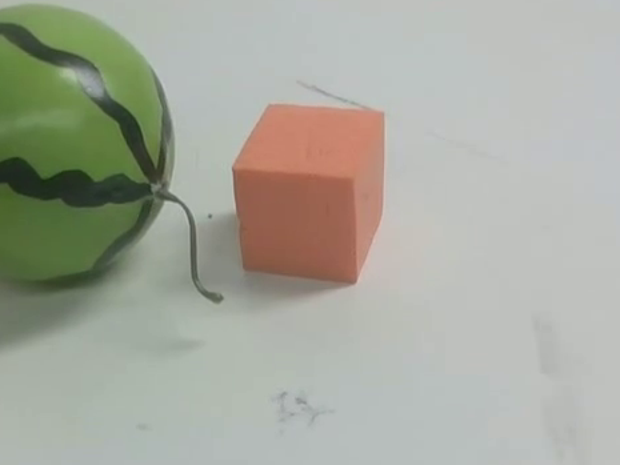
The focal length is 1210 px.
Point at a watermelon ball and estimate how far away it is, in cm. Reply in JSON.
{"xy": [39, 120], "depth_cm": 31.7}
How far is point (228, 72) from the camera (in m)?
0.439
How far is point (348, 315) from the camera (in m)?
0.339
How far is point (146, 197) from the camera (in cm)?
33.8
